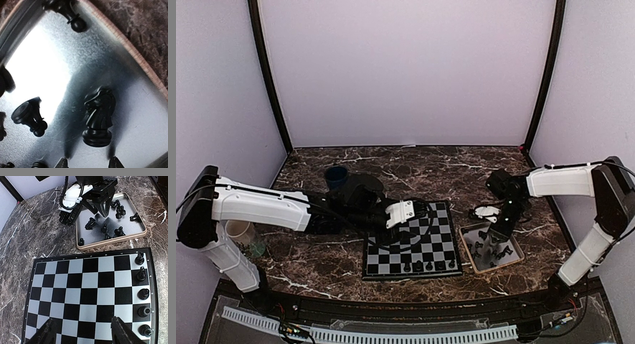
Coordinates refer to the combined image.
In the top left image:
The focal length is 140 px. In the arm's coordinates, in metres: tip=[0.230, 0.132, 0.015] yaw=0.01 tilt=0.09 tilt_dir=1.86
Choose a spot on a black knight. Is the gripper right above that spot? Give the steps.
Black knight: pixel (98, 116)
Spot straight below the gripper: (88, 158)
Gap right in the image ≈ 0.005 m
Gap up in the image ≈ 0.044 m
Image right, in the arm's axes = (cos(yaw), sin(yaw)) = (cos(0.01), sin(0.01)) = (1.000, 0.010)
Image up, in the arm's axes = (-sin(yaw), cos(yaw)) = (-0.010, 1.000)
Move = gap right × image right + gap up × image up = 0.005 × (1.000, 0.010) + 0.044 × (-0.010, 1.000) = (0.005, 0.044) m
Target = tip + move = (0.230, 0.132) + (0.005, 0.044) = (0.235, 0.176) m
Distance to move = √(0.005² + 0.044²) = 0.044 m
Lined up (within 0.02 m)? 0.044 ≥ 0.02, so no
